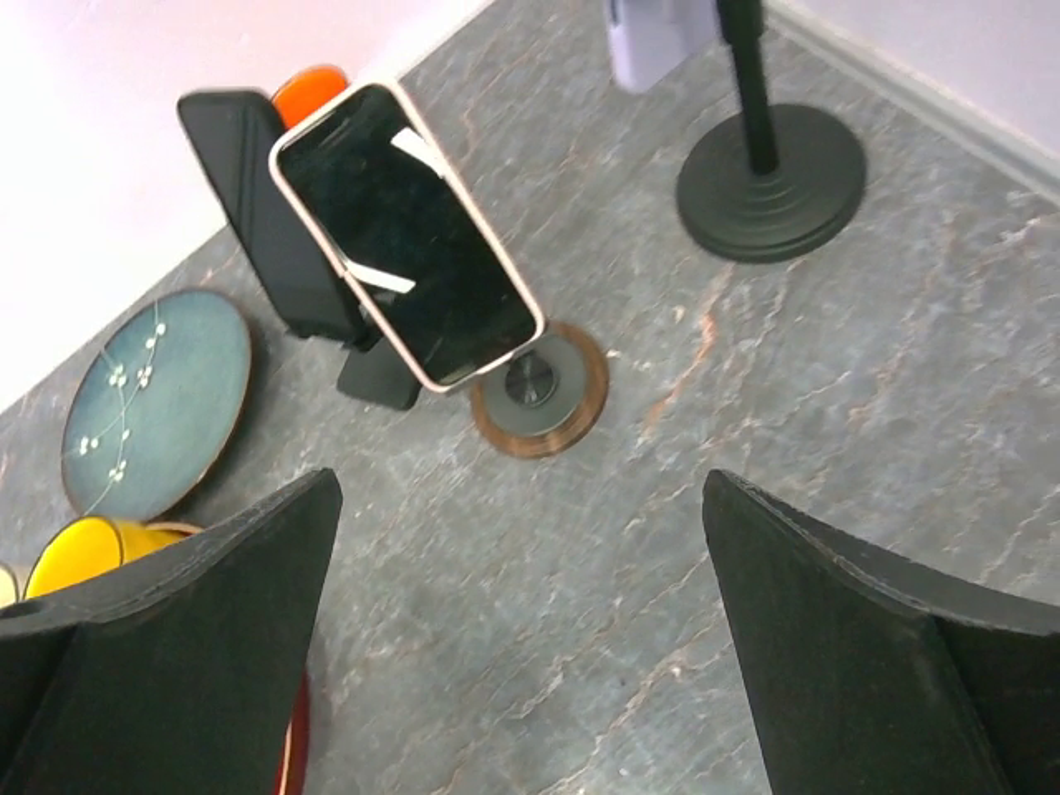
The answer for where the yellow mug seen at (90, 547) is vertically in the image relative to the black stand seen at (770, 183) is down.
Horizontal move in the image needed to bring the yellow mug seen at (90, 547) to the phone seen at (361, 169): right.
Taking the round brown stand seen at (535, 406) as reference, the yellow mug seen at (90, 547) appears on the left side in the photo.
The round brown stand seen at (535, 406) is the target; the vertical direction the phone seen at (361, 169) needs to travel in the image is down.
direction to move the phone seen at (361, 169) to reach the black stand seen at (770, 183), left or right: right
